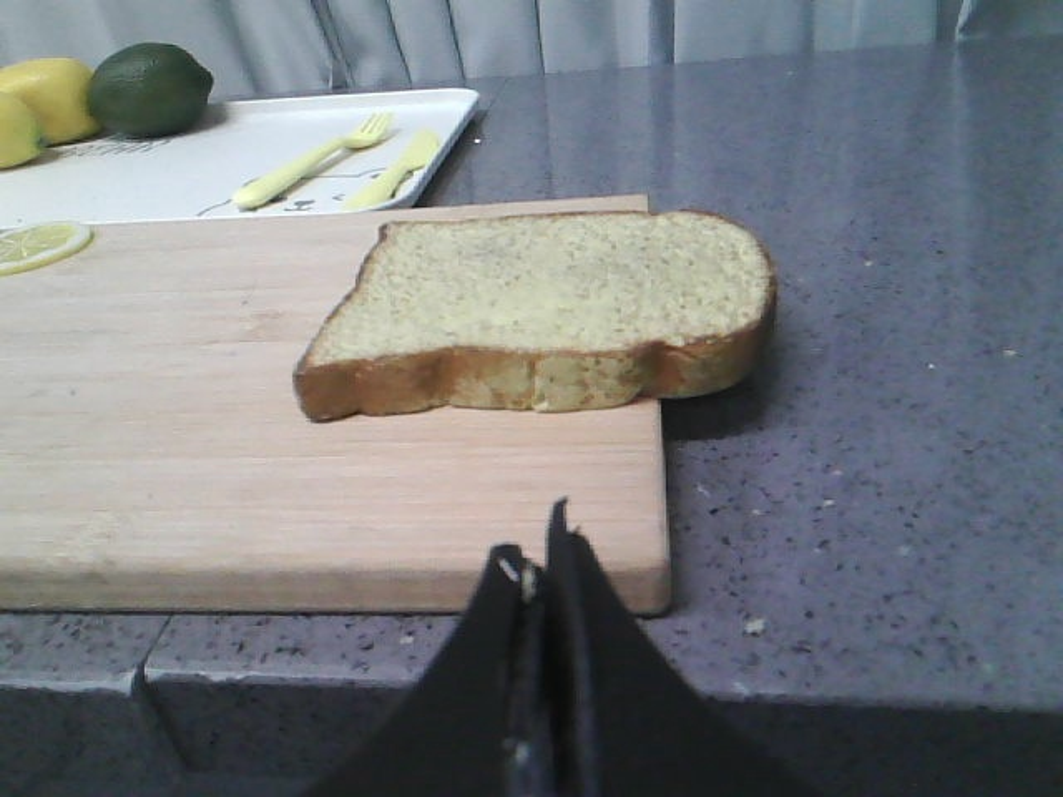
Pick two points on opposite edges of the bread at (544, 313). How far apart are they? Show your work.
Physical span ≈ 13.8 cm
Opposite edges: (325, 321), (773, 305)
Apparent span = √((773 - 325)² + (321 - 305)²) = 448 px
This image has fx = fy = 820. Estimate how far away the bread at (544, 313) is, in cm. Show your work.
Distance from the camera = focal length × physical span / apparent span = 820 × 13.8 / 448 = 25.3 cm
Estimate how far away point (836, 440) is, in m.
0.24
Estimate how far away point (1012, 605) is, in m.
0.18
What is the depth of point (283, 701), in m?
0.19
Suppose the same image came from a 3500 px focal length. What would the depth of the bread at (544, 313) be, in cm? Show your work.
Distance from the camera = focal length × physical span / apparent span = 3500 × 13.8 / 448 = 107.8 cm
